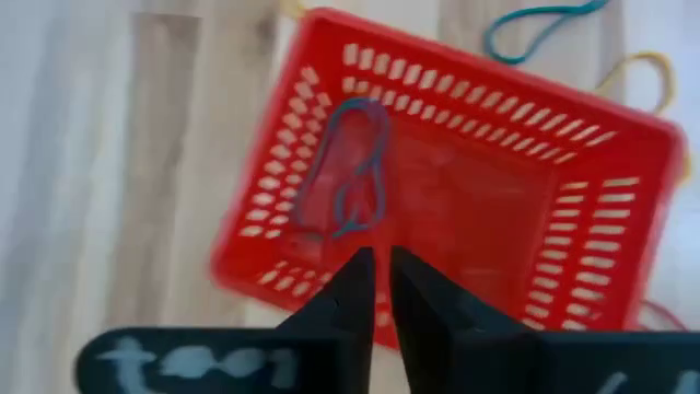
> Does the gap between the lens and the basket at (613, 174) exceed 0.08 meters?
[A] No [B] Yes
[B] Yes
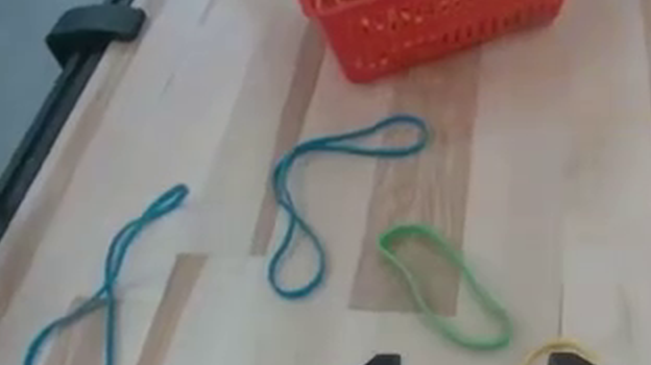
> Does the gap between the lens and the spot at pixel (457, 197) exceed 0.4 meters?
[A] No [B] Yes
[A] No
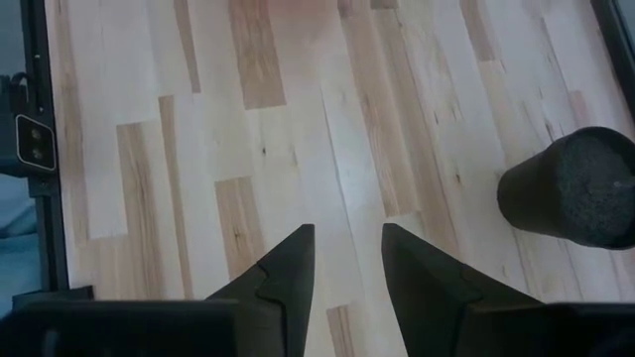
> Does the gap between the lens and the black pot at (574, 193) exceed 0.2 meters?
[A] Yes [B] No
[A] Yes
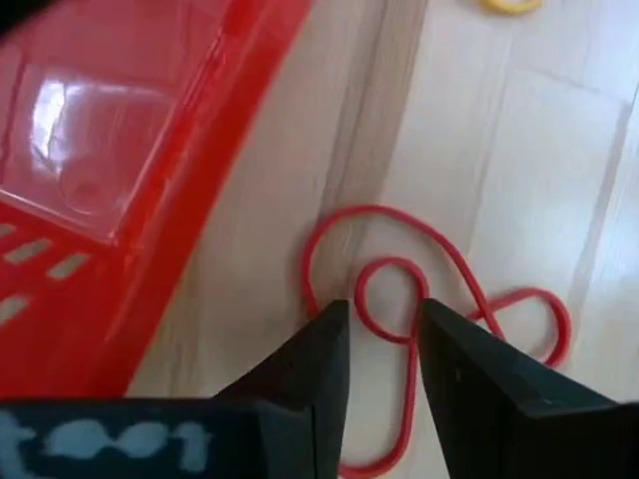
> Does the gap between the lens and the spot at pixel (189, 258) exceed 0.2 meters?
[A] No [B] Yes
[A] No
